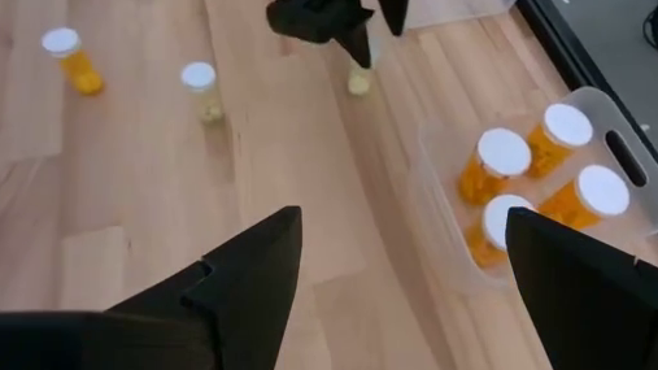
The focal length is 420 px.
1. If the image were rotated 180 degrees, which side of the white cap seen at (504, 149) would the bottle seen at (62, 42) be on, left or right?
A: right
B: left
A
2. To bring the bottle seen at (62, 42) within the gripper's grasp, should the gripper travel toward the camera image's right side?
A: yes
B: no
B
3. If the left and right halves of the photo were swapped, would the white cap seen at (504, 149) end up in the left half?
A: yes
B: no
A
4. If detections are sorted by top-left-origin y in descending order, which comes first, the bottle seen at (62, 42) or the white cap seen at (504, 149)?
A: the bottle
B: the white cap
B
